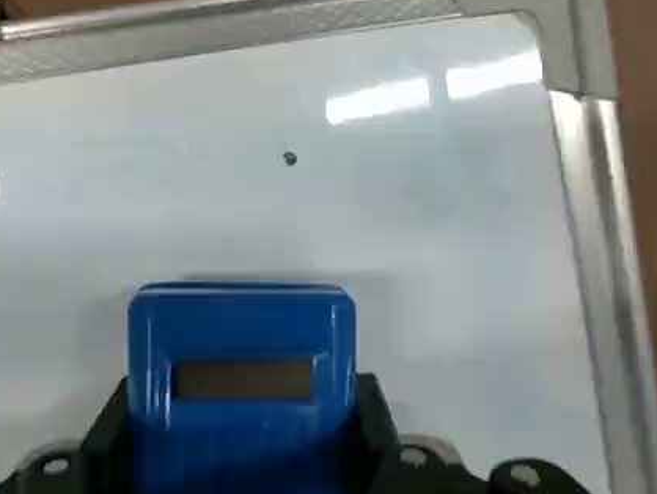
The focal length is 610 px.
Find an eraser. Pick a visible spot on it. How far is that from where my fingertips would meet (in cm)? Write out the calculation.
Where the fingertips would meet: pixel (253, 395), depth ≈ 15.6 cm
Eraser: pixel (241, 394), depth ≈ 13.1 cm
Ahead = object depth − fingertip depth = 13.1 − 15.6 = -2.5 cm
Right of the fingertips ≈ -0.1 cm
Down from the fingertips ≈ -0.9 cm
Straight-line distance = √(ahead² + right² + down²) = √((-2.5)² + (-0.1)² + (-0.9)²) = 2.7 cm
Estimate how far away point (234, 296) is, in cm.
13.3
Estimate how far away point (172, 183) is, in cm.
16.8
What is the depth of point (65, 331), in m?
0.167
